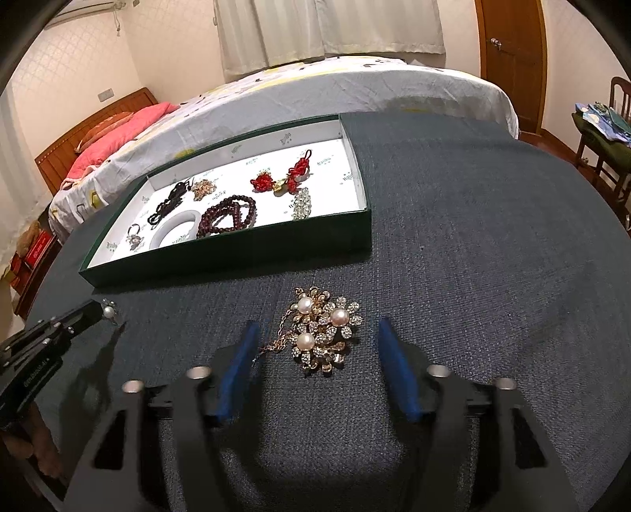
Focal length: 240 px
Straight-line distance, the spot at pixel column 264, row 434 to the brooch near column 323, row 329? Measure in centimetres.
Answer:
6.5
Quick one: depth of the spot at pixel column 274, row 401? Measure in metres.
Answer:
0.110
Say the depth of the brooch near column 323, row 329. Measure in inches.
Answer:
4.7
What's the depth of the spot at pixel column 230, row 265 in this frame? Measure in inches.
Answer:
6.7
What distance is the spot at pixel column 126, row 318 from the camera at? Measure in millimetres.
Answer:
166
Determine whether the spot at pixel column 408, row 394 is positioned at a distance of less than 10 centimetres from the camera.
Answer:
Yep
